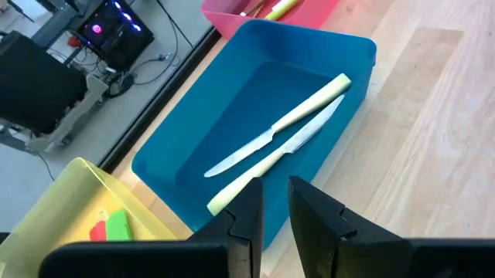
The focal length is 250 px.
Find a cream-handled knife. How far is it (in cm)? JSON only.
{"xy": [336, 87], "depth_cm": 29.8}
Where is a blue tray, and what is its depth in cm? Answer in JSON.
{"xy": [279, 60], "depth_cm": 36.8}
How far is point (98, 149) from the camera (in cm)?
188.4
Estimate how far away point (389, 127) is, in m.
0.270
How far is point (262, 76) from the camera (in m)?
0.376
